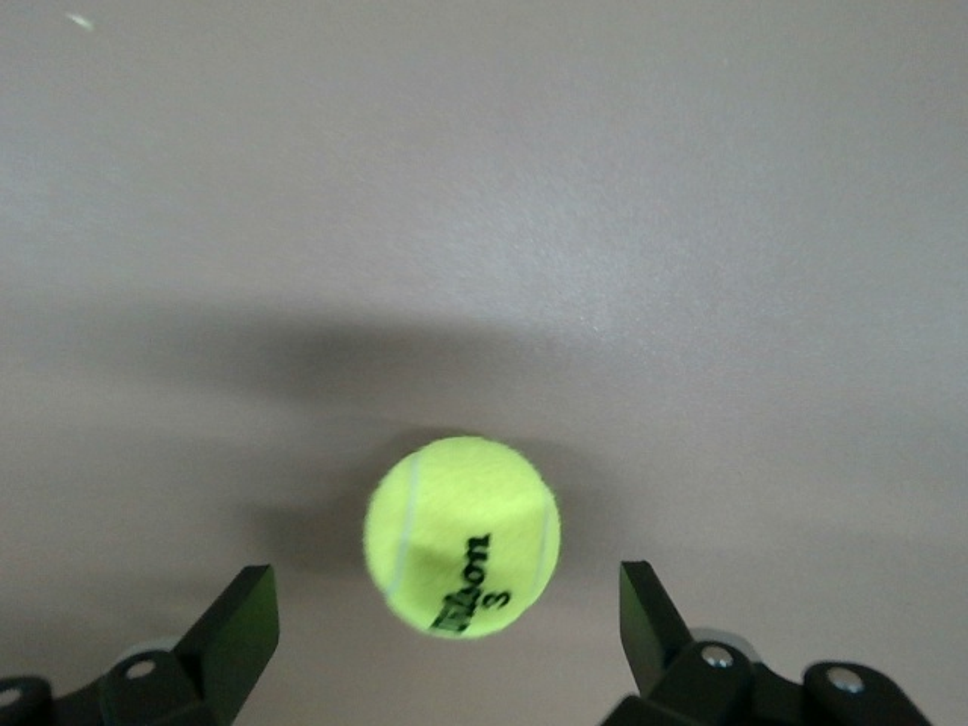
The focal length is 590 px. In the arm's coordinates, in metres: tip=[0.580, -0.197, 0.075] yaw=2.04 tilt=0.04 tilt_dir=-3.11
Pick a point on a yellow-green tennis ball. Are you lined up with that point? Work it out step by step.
Yellow-green tennis ball: pixel (462, 530)
Going straight down, the gripper lands at: (452, 543)
Error right in the image: about 0.003 m
Error up in the image: about 0.004 m
Image right, in the arm's axes = (cos(yaw), sin(yaw)) = (cos(2.04), sin(2.04)) = (-0.452, 0.892)
Image up, in the arm's axes = (-sin(yaw), cos(yaw)) = (-0.892, -0.452)
Move = error right * image right + error up * image up = 0.003 * (-0.452, 0.892) + 0.004 * (-0.892, -0.452) = (-0.005, 0.001) m
Target = tip + move = (0.580, -0.197) + (-0.005, 0.001) = (0.575, -0.196) m
Distance to move = sqrt((-0.005)^2 + 0.001^2) = 0.005 m
Lined up (within 0.02 m)? 0.005 < 0.02, so yes
